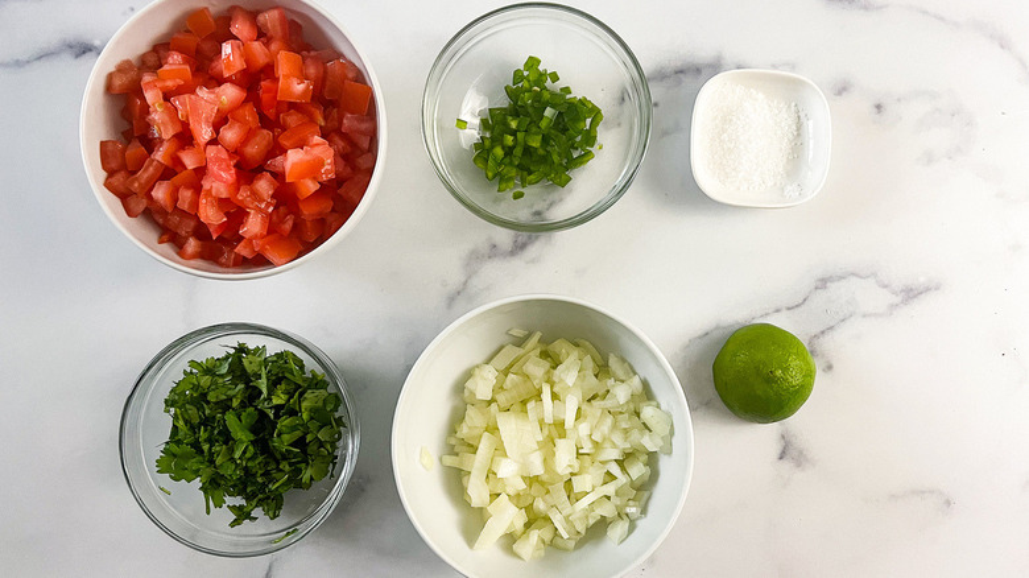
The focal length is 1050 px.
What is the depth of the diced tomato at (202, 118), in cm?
49.4
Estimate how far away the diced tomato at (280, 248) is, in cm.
50.8
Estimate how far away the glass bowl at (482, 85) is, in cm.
56.5
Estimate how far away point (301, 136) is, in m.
0.50
